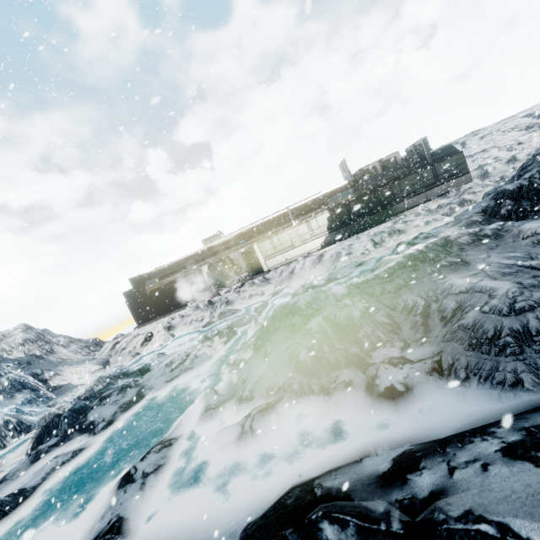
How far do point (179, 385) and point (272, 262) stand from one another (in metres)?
15.0

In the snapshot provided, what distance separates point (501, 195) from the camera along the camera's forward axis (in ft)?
38.6

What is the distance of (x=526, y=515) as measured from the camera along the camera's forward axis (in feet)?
7.11

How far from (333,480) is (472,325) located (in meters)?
4.12

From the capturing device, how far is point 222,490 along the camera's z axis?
207 inches

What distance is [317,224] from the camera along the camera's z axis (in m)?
23.4

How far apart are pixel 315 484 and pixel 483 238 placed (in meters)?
9.10

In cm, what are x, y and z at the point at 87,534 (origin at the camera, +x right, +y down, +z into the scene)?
(-366, 530, 541)

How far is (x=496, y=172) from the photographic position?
21.9m

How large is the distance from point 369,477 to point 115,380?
13.2 meters

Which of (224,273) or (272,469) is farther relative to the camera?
(224,273)

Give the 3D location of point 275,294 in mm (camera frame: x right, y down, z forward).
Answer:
(374, 1697, 18406)

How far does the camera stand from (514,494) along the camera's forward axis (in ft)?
7.79

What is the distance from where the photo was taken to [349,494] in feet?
11.3

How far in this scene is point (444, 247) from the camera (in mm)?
8906

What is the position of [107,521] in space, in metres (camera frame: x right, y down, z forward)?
(-3.24, 5.02, 5.38)

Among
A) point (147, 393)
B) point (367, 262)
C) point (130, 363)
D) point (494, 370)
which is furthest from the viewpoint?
point (130, 363)

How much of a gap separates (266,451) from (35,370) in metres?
21.3

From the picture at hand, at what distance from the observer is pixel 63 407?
1117 centimetres

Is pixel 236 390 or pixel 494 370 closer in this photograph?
pixel 494 370

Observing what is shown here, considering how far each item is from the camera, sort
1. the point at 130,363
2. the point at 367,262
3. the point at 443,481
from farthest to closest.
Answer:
the point at 130,363, the point at 367,262, the point at 443,481

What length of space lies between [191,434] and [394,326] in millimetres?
6143

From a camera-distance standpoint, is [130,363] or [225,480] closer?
[225,480]
